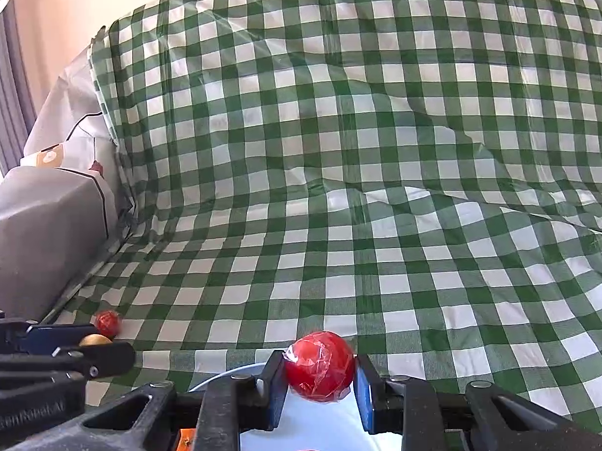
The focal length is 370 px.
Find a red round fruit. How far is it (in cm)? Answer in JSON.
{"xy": [320, 371], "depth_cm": 12.7}
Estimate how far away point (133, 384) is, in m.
0.326
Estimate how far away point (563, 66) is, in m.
0.470
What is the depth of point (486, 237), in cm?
45.3
